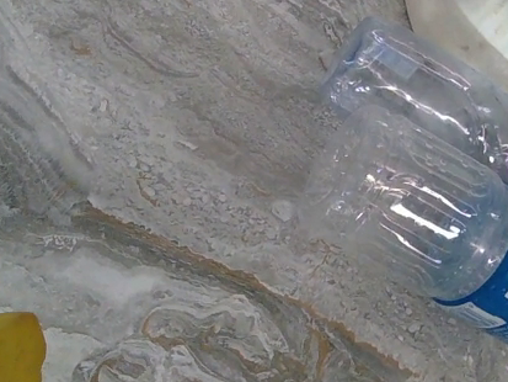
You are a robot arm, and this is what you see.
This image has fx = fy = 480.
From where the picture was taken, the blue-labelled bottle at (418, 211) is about 18.5 cm away.
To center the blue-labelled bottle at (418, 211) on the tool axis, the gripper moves 5.3 cm to the right and 2.7 cm down.
